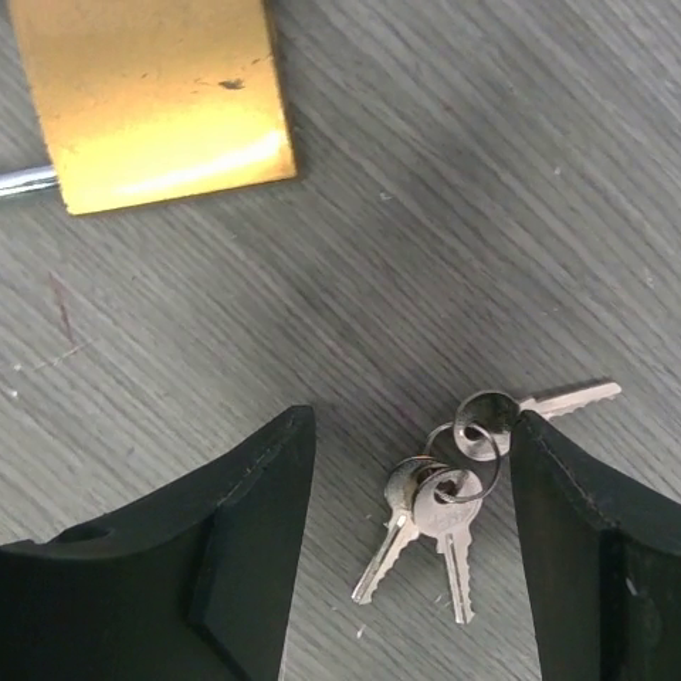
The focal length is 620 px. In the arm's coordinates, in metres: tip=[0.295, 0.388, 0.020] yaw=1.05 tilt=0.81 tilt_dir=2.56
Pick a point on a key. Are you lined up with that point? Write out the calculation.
Key: at (488, 410)
Spot straight below the gripper: (407, 419)
Offset right in the picture ≈ 0.020 m
Offset up in the picture ≈ 0.003 m
Picture right, in the arm's axes = (cos(yaw), sin(yaw)) = (cos(1.05), sin(1.05)) = (0.498, 0.867)
Picture up, in the arm's axes = (-sin(yaw), cos(yaw)) = (-0.867, 0.498)
Move = offset right × picture right + offset up × picture up = 0.020 × (0.498, 0.867) + 0.003 × (-0.867, 0.498) = (0.007, 0.019) m
New position = tip + move = (0.295, 0.388) + (0.007, 0.019) = (0.302, 0.407) m
Length of the move = √(0.007² + 0.019²) = 0.02025 m
Lined up (within 0.02 m)? 0.02025 ≥ 0.02, so no
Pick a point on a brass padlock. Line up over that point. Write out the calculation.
Brass padlock: at (151, 70)
Spot straight below the gripper: (407, 419)
Offset right in the picture ≈ -0.053 m
Offset up in the picture ≈ 0.077 m
Picture right, in the arm's axes = (cos(yaw), sin(yaw)) = (cos(1.05), sin(1.05)) = (0.498, 0.867)
Picture up, in the arm's axes = (-sin(yaw), cos(yaw)) = (-0.867, 0.498)
Move = offset right × picture right + offset up × picture up = -0.053 × (0.498, 0.867) + 0.077 × (-0.867, 0.498) = (-0.093, -0.008) m
New position = tip + move = (0.295, 0.388) + (-0.093, -0.008) = (0.202, 0.380) m
Length of the move = √((-0.093)² + (-0.008)²) = 0.093 m
Lined up to begin with (within 0.02 m)? 0.093 ≥ 0.02, so no
